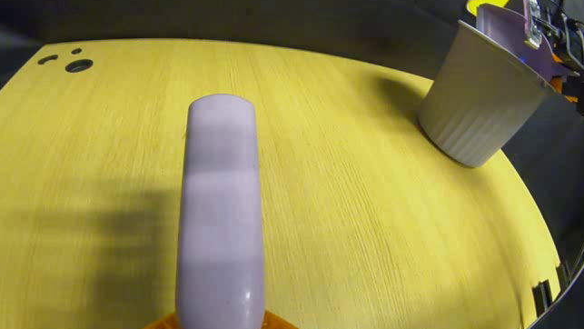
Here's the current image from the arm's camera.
What's the distance from my viewpoint to the lilac broom located at column 221, row 213? (Unit: m) -> about 0.118 m
In this photo, does the yellow desktop located at column 71, row 231 lie less than 0.095 m from the point the shot was taken from? (yes/no) -> no
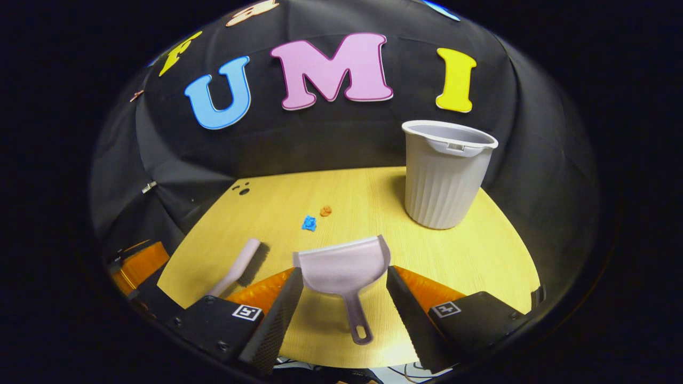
What's the distance from my viewpoint to the bin located at column 444, row 173? (Unit: m) -> about 0.277 m
In this photo, does the trash located at column 310, row 223 lie less than 0.19 m from the point the shot was taken from? (yes/no) -> no
